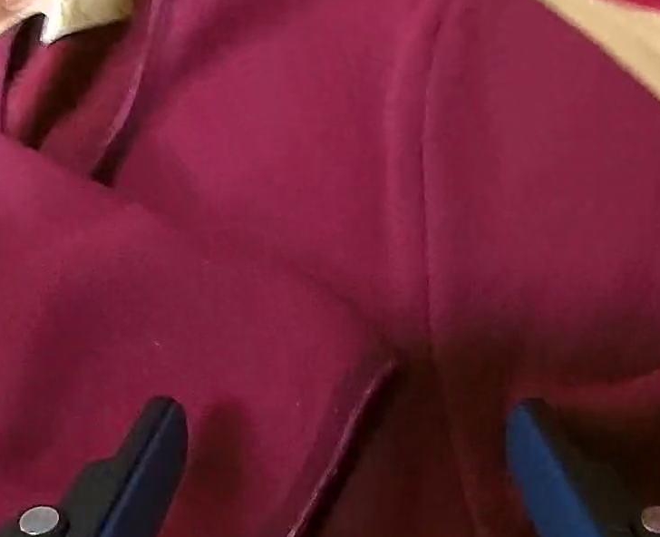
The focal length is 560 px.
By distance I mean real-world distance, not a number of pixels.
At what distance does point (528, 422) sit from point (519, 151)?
0.072 meters

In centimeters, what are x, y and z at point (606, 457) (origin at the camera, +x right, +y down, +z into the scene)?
(6.1, 4.2, 10.7)

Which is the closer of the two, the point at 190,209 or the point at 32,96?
the point at 190,209

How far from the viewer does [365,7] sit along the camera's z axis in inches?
6.19

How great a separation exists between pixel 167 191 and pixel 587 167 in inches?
4.93

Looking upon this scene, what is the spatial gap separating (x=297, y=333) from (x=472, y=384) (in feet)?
0.146

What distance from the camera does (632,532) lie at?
6.7cm

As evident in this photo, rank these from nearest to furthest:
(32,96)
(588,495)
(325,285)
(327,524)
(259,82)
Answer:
(588,495) < (327,524) < (325,285) < (259,82) < (32,96)

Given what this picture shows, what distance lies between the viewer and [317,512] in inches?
4.91

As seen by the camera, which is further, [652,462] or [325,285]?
[325,285]

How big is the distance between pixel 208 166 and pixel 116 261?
0.135 ft

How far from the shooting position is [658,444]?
103mm

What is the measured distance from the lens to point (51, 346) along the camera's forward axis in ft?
0.483

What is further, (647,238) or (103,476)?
(647,238)

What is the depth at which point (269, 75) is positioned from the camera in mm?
168

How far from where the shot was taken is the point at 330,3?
0.162 meters

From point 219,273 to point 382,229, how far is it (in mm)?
45

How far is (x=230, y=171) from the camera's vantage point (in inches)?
6.50

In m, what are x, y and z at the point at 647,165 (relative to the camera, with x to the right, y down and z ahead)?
(0.085, -0.027, 0.131)

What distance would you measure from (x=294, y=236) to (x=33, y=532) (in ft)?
0.343

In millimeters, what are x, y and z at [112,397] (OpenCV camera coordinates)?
(-60, 36, 143)

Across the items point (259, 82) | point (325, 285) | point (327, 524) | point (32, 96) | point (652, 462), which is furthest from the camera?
point (32, 96)

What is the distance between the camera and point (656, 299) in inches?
4.78
